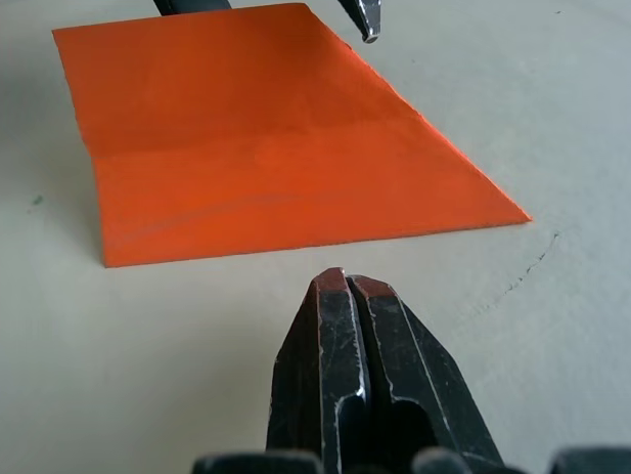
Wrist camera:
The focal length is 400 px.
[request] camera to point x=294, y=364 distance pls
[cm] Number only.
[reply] 6.5
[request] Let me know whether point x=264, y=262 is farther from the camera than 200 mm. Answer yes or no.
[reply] No.
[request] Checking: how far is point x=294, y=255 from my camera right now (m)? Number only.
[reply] 0.132
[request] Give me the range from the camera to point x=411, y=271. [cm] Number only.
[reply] 12.8
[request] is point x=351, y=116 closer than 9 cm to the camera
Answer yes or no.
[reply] No.
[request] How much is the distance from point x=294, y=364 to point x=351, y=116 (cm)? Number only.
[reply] 11.1
